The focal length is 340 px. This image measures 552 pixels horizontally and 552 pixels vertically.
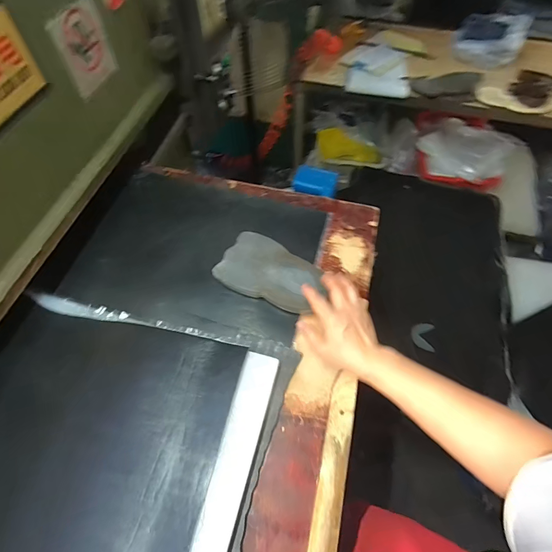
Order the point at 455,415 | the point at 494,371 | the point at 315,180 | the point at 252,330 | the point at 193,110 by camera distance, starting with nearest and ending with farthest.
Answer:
the point at 455,415 < the point at 252,330 < the point at 193,110 < the point at 494,371 < the point at 315,180

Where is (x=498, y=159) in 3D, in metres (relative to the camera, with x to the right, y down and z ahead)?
(0.985, -0.517, 1.485)

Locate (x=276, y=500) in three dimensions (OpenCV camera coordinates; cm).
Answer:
(0.1, 28.3, 42.3)

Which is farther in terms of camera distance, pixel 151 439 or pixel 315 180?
pixel 315 180

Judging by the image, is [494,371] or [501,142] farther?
[501,142]

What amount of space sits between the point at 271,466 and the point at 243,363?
139mm

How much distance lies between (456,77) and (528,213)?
2.430 feet

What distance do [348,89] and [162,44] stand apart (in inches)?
28.67

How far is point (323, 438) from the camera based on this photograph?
462 mm

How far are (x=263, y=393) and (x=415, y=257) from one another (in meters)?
0.90

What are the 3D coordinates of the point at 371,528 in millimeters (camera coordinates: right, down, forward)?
(149, 392, 519)

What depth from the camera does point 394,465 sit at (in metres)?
1.05

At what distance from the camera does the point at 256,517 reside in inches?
16.36

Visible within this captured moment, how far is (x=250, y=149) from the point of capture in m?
1.63

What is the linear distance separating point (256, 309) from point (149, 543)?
0.32m

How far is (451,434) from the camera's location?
1.217 ft

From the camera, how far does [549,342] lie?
1.34 m

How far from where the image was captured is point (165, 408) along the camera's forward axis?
1.472 ft

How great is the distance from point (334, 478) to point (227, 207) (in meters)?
0.49

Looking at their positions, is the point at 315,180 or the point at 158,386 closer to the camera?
the point at 158,386

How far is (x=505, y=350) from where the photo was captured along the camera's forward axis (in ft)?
3.17

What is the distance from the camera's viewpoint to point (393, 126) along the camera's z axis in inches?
70.06

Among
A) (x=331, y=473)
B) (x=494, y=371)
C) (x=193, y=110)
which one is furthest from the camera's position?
(x=494, y=371)
